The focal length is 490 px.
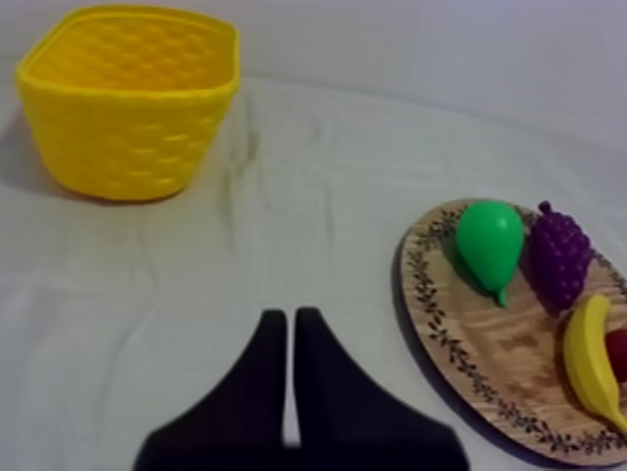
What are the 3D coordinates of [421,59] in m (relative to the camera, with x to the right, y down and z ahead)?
(0.166, -0.266, 0.690)

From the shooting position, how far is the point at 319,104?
2.125 feet

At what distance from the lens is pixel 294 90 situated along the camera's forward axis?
2.189ft

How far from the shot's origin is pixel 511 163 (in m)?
0.663

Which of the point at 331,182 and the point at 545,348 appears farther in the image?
the point at 331,182

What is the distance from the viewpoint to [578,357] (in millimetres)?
365

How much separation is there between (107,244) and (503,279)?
1.147 ft

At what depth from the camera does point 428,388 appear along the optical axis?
1.122 feet

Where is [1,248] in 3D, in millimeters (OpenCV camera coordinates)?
(-255, 10, 339)

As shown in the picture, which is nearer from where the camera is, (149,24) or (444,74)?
(149,24)

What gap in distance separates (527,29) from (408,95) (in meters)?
0.231

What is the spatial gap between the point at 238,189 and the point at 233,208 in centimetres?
3.0

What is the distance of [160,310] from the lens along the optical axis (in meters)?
0.340

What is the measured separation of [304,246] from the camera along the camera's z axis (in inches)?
16.92

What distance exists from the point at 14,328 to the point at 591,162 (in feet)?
2.917

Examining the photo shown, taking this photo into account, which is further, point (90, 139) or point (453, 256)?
point (453, 256)

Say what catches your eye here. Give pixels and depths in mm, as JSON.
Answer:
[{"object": "yellow basket", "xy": [130, 102], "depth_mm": 331}, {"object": "banana", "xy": [590, 362], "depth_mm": 352}, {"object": "green pear", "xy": [491, 244], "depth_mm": 419}, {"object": "small red fruit", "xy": [626, 353], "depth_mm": 359}, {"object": "round wooden board", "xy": [491, 363], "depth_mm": 366}]

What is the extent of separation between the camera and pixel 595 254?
52.1 centimetres
